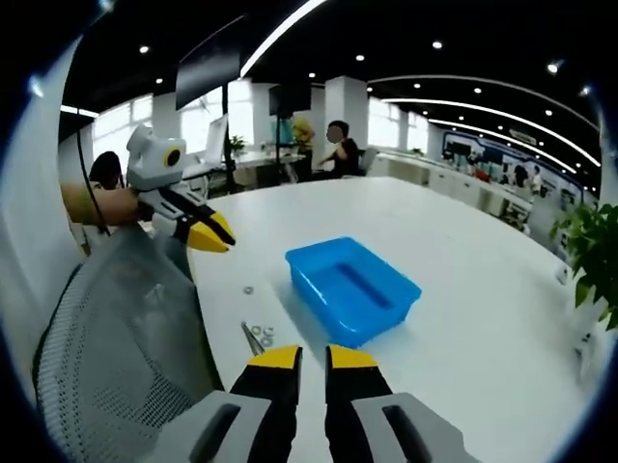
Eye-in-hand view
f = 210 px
Depth of the point at [364, 129] from the viewer? Use a full sentence.
Answer: The camera is separated from the point at [364, 129] by 3.75 m.
is the point at [166, 129] behind the point at [422, 296] depth-wise
Answer: yes
Report the depth value at the point at [238, 114]. Use a full sentence.
Answer: Seen from the camera, the point at [238, 114] lies at a depth of 3.42 m.
Is the distance from the camera to the point at [320, 94] greater than the distance to the point at [361, 188]?
Answer: yes
i need the depth for the point at [233, 120]
Use a full sentence.
Answer: The z-distance from the camera to the point at [233, 120] is 3.43 m.
